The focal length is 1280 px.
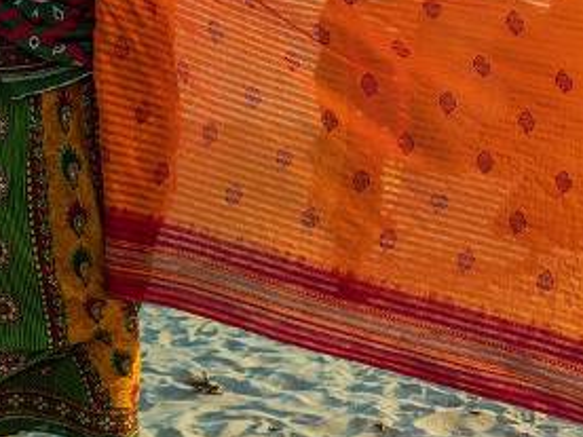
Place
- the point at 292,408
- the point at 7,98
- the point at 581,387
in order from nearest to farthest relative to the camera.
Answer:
the point at 581,387 → the point at 7,98 → the point at 292,408

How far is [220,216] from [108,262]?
34 cm

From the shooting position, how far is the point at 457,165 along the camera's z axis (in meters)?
2.84

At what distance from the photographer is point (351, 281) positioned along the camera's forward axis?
9.57 ft

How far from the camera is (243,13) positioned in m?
3.01

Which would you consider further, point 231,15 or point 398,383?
point 398,383

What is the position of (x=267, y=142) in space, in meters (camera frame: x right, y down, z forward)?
(-0.06, -0.18, 2.99)

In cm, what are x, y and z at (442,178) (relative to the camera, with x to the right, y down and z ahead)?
(34, -9, 285)

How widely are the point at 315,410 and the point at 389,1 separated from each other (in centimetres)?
227

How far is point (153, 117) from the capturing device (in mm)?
3129

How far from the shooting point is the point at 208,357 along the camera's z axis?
5690 millimetres

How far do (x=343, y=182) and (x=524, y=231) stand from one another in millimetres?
432

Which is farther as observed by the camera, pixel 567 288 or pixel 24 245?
pixel 24 245

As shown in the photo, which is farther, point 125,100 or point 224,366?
point 224,366

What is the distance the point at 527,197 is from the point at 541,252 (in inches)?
4.9

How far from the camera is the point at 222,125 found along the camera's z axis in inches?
120

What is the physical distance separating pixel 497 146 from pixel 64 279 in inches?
46.2

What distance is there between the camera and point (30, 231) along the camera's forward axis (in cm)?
329

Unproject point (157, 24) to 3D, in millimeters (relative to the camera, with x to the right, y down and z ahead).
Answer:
(-323, -471, 3106)

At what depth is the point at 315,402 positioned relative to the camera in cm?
492

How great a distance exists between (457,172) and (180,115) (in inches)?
27.6

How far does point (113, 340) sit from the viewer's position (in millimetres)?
3355

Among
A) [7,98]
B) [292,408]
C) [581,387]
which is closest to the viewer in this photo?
[581,387]
